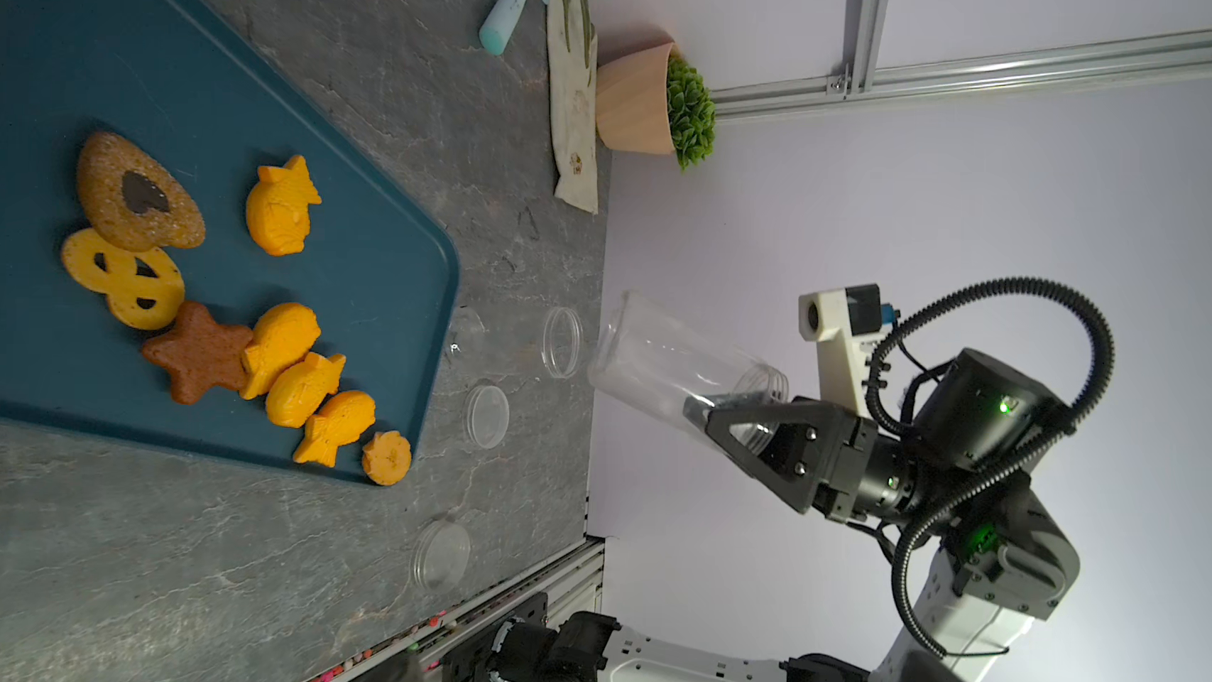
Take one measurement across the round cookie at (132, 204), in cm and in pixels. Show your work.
Real size ~ 4.4 cm
Edge pixels: (105, 238), (163, 168)
Size in pixels = sqrt((163 - 105)**2 + (238 - 168)**2) = 91 px
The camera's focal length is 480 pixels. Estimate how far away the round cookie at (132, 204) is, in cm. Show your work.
Distance from the camera = focal length * real size / size in pixels = 480 * 4.4 / 91 = 23.2 cm
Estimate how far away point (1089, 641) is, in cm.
66.5
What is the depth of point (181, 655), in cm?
27.3
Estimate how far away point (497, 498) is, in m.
0.553
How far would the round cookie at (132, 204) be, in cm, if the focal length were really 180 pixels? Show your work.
Distance from the camera = focal length * real size / size in pixels = 180 * 4.4 / 91 = 8.7 cm
